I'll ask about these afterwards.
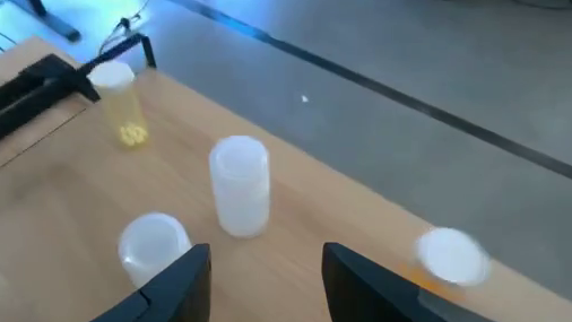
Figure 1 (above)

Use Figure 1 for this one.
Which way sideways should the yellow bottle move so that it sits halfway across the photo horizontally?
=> Right.
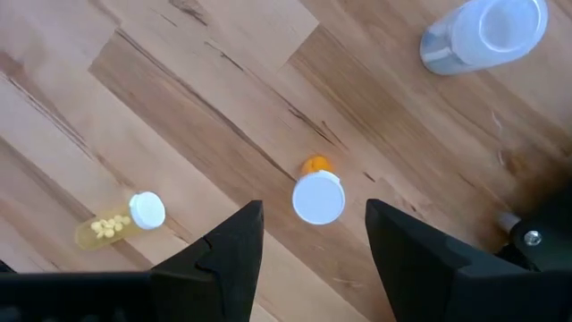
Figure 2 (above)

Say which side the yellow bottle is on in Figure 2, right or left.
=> Left.
